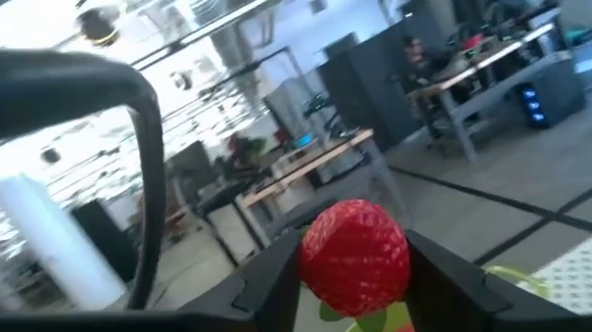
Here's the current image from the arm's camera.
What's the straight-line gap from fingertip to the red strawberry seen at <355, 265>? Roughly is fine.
23 millimetres
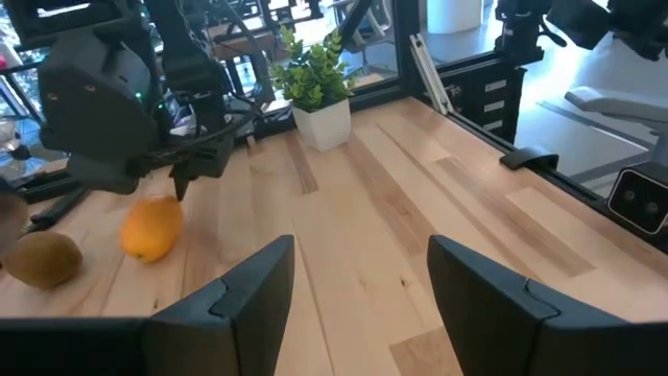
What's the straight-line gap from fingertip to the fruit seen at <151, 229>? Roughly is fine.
317 millimetres
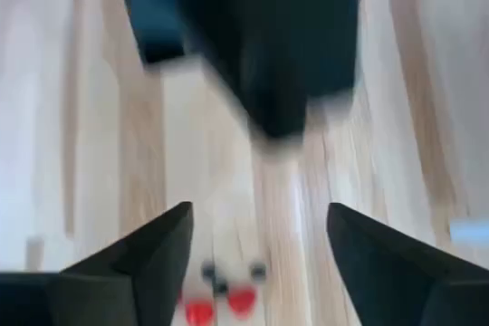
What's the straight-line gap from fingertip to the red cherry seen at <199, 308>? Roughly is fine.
186 millimetres
